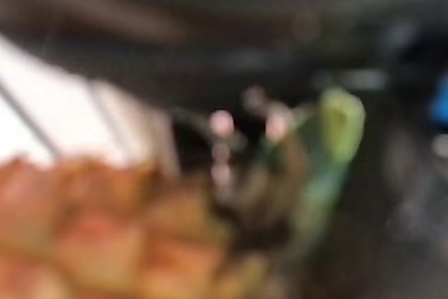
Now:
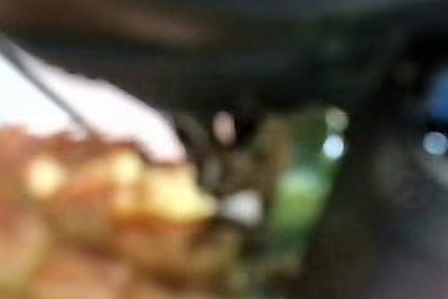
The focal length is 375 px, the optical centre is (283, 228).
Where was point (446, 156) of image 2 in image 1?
on the gripper
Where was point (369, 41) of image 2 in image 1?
on the gripper
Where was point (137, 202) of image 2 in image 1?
moved
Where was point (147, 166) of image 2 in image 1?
moved
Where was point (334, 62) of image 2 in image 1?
on the gripper
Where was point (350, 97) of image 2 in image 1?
on the gripper
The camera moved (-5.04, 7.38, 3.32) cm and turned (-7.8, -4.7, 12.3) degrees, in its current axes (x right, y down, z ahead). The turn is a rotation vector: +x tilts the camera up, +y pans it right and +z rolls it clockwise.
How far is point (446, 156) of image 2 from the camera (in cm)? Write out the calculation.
In image 1: it moves with the camera, so can't triangulate
Depth by eye ~ 4.8 cm
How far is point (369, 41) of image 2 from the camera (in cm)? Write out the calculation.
In image 1: it moves with the camera, so can't triangulate
Depth by eye ~ 5.2 cm
